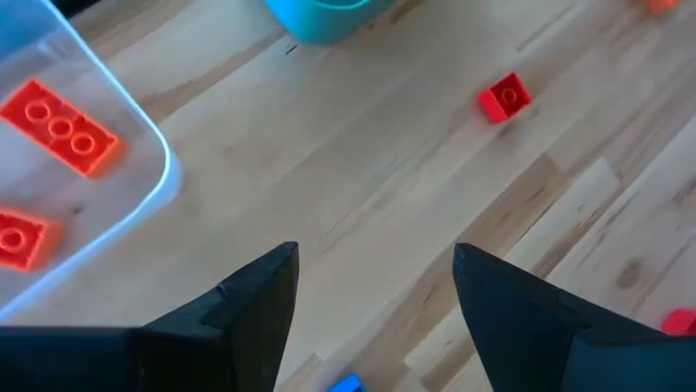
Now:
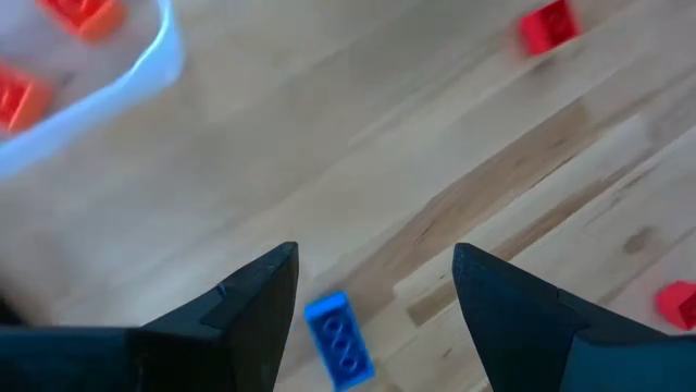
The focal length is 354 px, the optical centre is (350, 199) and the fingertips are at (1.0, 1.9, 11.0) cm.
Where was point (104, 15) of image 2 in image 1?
[109, 155]
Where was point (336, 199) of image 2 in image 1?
[338, 281]
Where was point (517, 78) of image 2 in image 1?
[486, 144]
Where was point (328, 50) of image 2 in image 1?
[310, 147]
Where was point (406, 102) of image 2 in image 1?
[388, 181]
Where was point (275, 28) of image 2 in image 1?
[261, 136]
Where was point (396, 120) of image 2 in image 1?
[382, 198]
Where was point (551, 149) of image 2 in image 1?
[530, 201]
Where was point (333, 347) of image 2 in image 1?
out of view
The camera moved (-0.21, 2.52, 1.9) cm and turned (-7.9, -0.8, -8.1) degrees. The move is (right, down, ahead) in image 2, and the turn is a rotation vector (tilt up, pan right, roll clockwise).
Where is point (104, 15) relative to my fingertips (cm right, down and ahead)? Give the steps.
Match in image 1: (109, 155)
Lens distortion: small
Without the rotation = (109, 155) rotated by (7.9, 0.8, 8.1) degrees = (120, 71)
Disparity in y = 71 − 15 = 56 px
Pixels from centre = 71 − 199 = -128 px
Depth = (focal length × move down − pixels from centre × move ahead) / disparity = (354 × 2.52 − (-128) × 1.9) / 56 = (892.08 − (-243.2)) / 56 = 1135.28 / 56 = 20.3 cm
Right of the camera ≈ -14.3 cm
Down from the camera ≈ -10.6 cm
From the fingertips = (right, down, depth) − fingertips = (-14.3, -10.6, 20.3) − (1.0, 1.9, 11.0) = (-15.3, -12.5, 9.3) cm
If I closed now, would that point be between the fingertips? no
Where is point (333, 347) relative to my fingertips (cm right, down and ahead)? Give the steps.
Match in image 1: out of view, so can't triangulate
Estimated depth ≈ 25.2 cm
Right of the camera = (x − centre x) × depth / focal length = (333 − 350) × 25.2 / 354 = -1.2 cm
Down from the camera = (y − centre y) × depth / focal length = (347 − 199) × 25.2 / 354 = 10.5 cm
From the fingertips = (right, down, depth) − fingertips = (-1.2, 10.5, 25.2) − (1.0, 1.9, 11.0) = (-2.2, 8.6, 14.2) cm
If I closed now, would that point be between the fingertips? no
